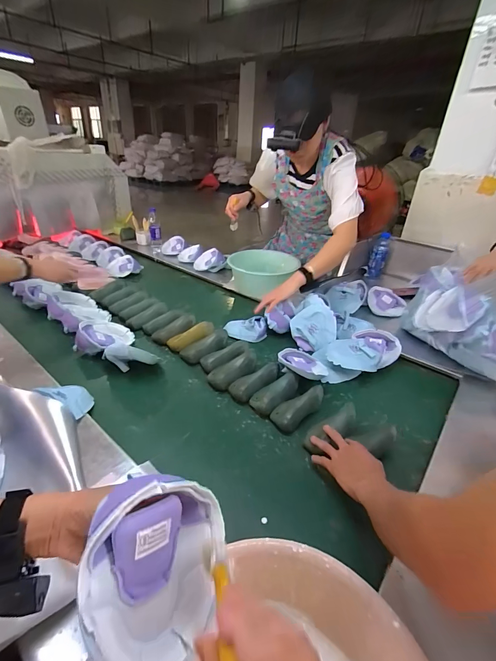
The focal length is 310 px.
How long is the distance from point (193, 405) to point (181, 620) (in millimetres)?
513

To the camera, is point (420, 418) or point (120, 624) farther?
point (420, 418)

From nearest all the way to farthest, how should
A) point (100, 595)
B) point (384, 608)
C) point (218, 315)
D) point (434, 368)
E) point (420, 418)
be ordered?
point (100, 595)
point (384, 608)
point (420, 418)
point (434, 368)
point (218, 315)

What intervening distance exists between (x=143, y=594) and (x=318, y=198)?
125.2cm

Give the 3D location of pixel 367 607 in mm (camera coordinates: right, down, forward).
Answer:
(132, 306, 346)

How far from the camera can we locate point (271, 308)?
3.551 ft

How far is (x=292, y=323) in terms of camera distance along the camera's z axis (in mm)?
1069

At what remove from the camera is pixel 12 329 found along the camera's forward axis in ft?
3.635

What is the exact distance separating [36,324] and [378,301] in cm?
131.0

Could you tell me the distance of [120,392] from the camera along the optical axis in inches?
32.17

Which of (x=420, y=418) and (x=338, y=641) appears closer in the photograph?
(x=338, y=641)

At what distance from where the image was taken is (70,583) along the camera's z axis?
1.404 ft

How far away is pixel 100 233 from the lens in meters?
2.056

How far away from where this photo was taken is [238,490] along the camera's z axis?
2.001ft

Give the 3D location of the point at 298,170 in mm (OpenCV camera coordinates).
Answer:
(195, -625, 1212)

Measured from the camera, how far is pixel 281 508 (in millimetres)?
578

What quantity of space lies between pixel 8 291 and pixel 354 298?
1394mm

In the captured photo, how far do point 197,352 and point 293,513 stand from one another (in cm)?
50.9

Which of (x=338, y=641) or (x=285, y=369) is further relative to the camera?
(x=285, y=369)

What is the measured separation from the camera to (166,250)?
6.032 feet

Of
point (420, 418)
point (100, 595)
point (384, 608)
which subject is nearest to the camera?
point (100, 595)

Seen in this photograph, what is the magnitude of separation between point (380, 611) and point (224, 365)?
620 millimetres

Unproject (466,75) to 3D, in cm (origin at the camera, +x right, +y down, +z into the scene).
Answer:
(85.8, -100.2, 122.2)
